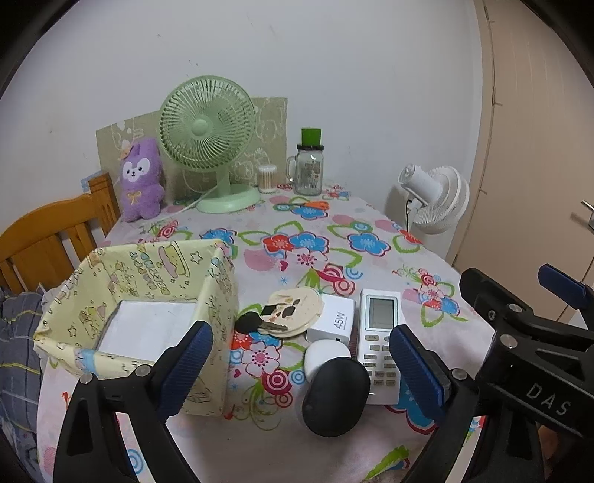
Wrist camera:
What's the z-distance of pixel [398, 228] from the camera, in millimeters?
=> 471 millimeters
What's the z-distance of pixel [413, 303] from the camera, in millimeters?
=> 277 millimeters
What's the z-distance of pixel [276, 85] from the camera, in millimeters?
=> 520 millimeters
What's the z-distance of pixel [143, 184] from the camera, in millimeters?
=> 462 millimeters
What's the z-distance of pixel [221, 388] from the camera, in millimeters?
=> 165 millimeters
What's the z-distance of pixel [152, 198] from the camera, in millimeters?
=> 487 millimeters
